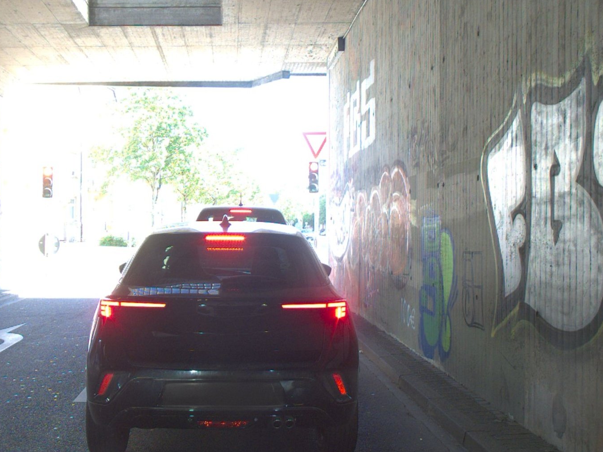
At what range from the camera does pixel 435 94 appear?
7784 mm

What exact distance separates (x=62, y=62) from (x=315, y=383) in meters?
12.4

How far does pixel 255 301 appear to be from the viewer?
428cm

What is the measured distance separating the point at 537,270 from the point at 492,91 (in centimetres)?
165

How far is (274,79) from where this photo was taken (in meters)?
16.8

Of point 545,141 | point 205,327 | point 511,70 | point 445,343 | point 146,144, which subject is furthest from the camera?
point 146,144

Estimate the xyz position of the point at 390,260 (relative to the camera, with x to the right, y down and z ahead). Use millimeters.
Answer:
(1221, 449, 10023)

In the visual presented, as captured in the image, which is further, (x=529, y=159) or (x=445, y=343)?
(x=445, y=343)

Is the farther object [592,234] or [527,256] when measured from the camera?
[527,256]

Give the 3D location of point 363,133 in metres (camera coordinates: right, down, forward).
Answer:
(1.01, -1.45, 11.82)

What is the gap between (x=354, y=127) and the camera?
1274cm

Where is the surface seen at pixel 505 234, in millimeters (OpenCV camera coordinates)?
(1638, 61, 5906)

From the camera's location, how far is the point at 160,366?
4202mm

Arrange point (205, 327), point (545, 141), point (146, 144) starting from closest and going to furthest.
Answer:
point (205, 327), point (545, 141), point (146, 144)

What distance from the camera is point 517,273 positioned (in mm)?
5675

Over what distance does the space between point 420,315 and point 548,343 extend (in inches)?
131

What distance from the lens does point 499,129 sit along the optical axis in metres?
6.04

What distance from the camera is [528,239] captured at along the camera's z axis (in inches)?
215

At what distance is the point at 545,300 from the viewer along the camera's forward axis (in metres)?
5.19

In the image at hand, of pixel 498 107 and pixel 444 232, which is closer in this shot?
pixel 498 107

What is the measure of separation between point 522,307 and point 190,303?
2676 mm

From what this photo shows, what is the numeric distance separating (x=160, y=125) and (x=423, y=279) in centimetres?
4858

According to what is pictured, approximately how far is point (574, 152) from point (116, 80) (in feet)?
45.8
